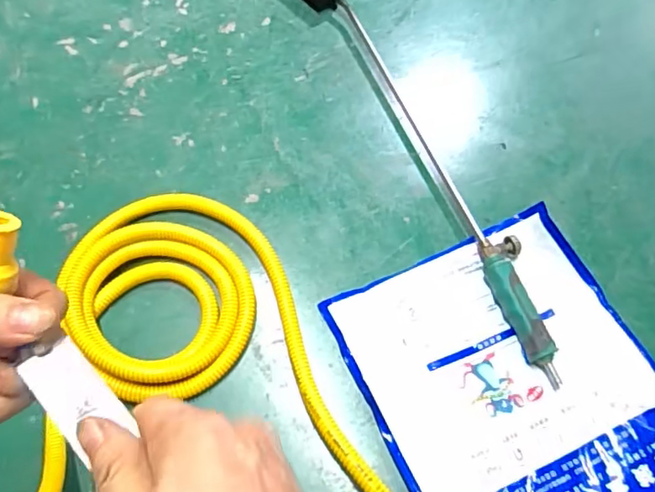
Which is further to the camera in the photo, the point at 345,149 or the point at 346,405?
the point at 345,149

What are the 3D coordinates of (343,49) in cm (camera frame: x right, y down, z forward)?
(2.3, -27.8, 78.0)

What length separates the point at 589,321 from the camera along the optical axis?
1.998 feet

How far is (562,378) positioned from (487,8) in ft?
1.734

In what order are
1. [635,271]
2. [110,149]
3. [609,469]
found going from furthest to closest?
[110,149]
[635,271]
[609,469]

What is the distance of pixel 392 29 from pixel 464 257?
1.206 feet

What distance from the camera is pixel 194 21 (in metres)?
0.806

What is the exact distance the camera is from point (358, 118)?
0.727 meters

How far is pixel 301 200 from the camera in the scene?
2.228 ft

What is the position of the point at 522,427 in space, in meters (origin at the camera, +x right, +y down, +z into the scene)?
(0.195, 0.182, 0.558)

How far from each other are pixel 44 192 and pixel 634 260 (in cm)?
71.2

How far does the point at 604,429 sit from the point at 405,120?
0.424 m

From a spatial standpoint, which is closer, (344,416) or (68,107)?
(344,416)

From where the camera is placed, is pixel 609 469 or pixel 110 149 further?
pixel 110 149

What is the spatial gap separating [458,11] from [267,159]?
367 millimetres

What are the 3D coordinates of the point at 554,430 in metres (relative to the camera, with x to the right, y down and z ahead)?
(0.227, 0.185, 0.558)

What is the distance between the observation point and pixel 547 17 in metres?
0.799

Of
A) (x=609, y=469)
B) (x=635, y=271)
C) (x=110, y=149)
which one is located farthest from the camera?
(x=110, y=149)

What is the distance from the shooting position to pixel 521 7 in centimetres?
80.3

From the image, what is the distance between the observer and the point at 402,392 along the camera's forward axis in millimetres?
557

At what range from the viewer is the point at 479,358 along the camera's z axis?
59.0 centimetres

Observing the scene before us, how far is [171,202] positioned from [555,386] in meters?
0.475

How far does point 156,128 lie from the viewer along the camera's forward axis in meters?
0.721
